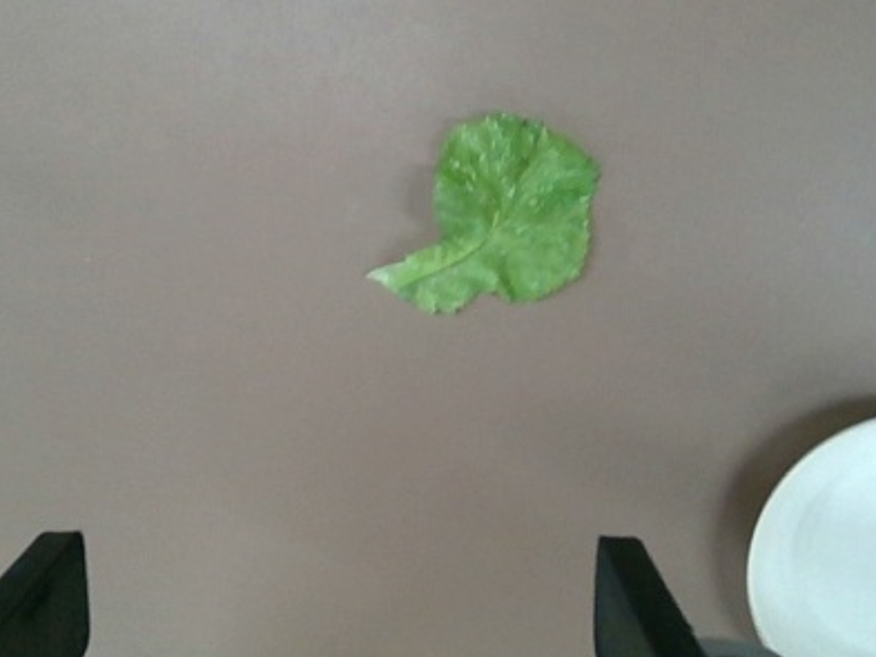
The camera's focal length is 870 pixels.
Forward gap along the gripper's pointing direction between gripper tips and the lettuce near (x=498, y=212) in centimetres? Answer in a sentence.
Looking down the gripper's axis, the fingertips are behind the lettuce near (x=498, y=212) by 43.9 cm.
so is the lettuce near (x=498, y=212) left of the tool tip or what
No.
What is the up/down distance the TCP must travel in the tool frame to align with the lettuce near (x=498, y=212) in centimetres? Answer in a sentence.
Relative to where the jaws point in the wrist view, the lettuce near (x=498, y=212) is 5.6 cm up.
